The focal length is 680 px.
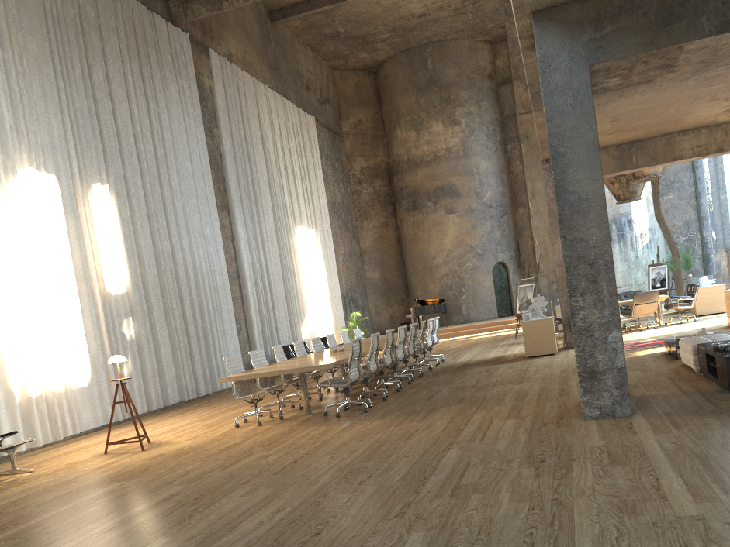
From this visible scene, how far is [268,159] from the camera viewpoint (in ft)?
68.3

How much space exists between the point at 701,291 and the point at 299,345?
35.7 ft

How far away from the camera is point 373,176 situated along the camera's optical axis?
30.0 meters

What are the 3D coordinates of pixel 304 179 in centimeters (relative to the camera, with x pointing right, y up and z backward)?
(-204, 313, -2363)

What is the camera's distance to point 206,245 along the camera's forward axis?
1636 cm

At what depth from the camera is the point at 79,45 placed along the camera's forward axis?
43.6 ft

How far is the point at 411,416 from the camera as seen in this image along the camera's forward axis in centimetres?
823

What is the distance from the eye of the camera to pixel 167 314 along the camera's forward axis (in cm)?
1427

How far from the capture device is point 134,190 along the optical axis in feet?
46.0

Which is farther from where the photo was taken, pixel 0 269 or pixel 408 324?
pixel 408 324

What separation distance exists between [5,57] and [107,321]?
14.7ft

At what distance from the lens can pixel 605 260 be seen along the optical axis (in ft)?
21.1

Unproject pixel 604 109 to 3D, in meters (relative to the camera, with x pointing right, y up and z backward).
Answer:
(3.64, 2.46, -10.75)

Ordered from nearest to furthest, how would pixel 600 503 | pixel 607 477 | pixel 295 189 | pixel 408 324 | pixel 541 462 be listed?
pixel 600 503 → pixel 607 477 → pixel 541 462 → pixel 295 189 → pixel 408 324

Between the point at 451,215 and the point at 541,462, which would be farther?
the point at 451,215

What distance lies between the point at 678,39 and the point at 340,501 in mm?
4950

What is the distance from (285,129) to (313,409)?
46.8ft

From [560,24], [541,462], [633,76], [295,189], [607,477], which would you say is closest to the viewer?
[607,477]

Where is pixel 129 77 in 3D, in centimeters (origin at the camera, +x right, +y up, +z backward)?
(-479, 394, -1460)

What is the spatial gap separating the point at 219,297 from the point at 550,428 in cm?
1154

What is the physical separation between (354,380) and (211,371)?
7.04 meters

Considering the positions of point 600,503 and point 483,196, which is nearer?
point 600,503

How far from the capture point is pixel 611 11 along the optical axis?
647 centimetres
